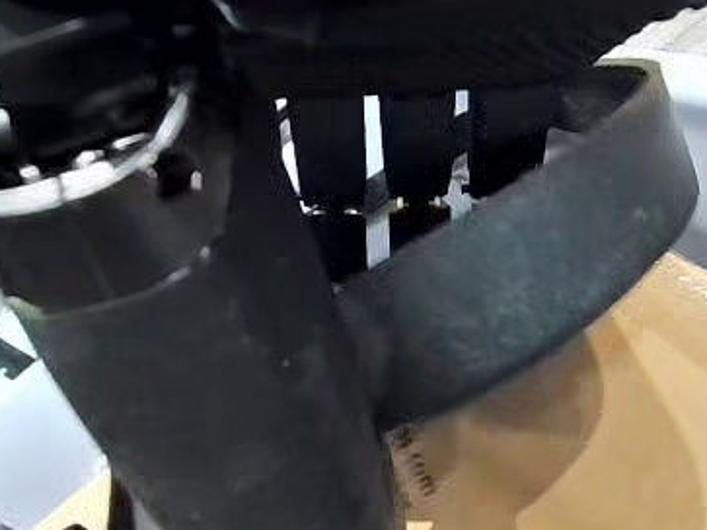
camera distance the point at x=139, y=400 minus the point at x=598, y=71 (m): -0.037
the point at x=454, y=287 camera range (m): 0.086
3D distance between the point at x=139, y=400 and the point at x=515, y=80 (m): 0.058
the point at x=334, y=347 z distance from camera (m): 0.076
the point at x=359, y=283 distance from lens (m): 0.086
